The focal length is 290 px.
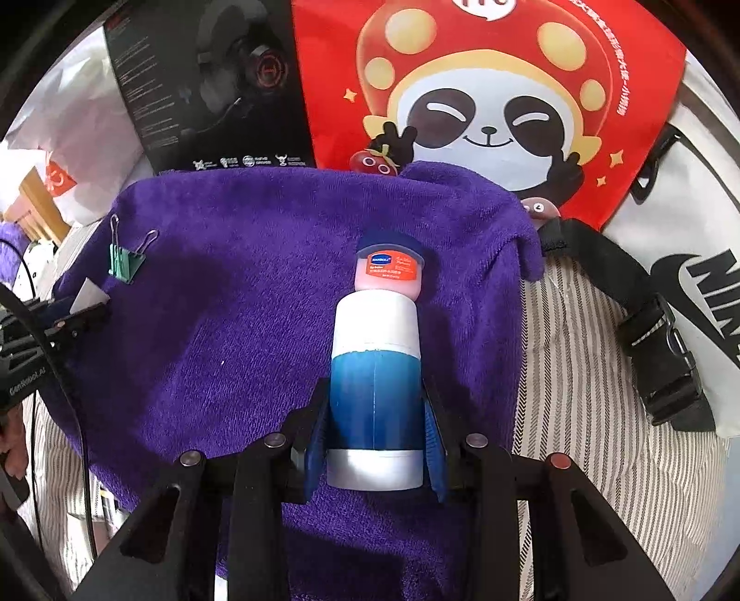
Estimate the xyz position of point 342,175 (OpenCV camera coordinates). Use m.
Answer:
(-0.020, -0.082, 0.154)

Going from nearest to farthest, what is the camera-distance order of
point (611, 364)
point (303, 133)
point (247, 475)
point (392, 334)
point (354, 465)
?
point (247, 475) → point (354, 465) → point (392, 334) → point (611, 364) → point (303, 133)

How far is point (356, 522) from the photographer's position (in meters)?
0.098

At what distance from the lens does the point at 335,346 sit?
111 mm

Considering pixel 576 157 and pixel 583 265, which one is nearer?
pixel 576 157

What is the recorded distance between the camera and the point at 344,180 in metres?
0.154

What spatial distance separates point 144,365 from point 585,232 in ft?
0.983

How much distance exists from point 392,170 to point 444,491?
174 mm

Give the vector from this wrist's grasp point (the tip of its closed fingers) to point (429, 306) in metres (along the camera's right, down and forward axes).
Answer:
(0.027, -0.040, 0.018)

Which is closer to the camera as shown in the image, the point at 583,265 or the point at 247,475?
the point at 247,475

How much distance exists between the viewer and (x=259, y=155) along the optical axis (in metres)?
0.198

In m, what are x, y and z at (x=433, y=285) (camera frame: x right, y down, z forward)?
(0.032, -0.015, 0.153)

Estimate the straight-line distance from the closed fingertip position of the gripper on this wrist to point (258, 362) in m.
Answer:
0.062

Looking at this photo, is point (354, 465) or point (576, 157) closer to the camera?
point (354, 465)

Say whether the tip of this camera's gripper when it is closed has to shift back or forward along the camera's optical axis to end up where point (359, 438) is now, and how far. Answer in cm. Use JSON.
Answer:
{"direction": "back", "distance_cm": 4.4}

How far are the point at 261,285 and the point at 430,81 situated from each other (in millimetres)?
151

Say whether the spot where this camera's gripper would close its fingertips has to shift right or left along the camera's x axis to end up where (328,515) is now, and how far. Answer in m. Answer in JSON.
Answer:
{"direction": "left", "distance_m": 0.022}

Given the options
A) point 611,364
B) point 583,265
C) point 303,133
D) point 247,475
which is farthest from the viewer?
point 303,133

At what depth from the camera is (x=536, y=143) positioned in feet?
0.411

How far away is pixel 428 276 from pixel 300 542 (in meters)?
0.150

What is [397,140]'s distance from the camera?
0.149 m

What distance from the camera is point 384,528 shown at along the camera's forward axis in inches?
3.79

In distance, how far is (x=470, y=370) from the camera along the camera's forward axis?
4.93 inches

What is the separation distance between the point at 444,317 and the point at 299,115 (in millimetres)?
171

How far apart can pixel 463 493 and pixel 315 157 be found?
0.707ft

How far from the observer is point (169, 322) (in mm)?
146

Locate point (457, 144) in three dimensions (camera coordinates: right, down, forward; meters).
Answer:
(0.048, -0.100, 0.141)
